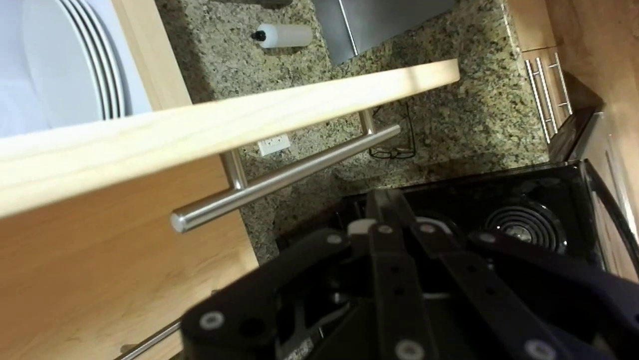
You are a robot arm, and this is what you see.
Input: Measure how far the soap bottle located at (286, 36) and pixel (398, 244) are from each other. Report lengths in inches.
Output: ~39.6 in
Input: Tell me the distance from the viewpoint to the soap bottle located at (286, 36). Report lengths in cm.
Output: Around 102.2 cm.
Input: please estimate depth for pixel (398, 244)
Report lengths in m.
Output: Approximately 0.118 m.
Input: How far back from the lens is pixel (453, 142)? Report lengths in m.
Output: Depth: 0.933 m.
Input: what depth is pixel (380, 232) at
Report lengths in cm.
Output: It's about 12.6 cm away.
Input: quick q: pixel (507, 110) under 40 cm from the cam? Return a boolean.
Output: false
